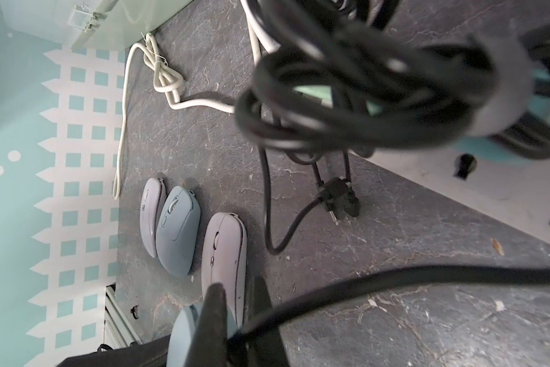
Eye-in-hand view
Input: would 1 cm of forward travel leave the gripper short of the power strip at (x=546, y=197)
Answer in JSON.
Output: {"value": true}
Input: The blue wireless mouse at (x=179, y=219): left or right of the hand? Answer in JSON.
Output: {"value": "left"}
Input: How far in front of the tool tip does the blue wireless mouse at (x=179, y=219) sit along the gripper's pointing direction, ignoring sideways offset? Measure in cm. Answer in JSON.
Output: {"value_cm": 21.2}
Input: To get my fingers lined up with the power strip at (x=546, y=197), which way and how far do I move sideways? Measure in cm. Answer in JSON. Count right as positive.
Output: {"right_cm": 11.3}
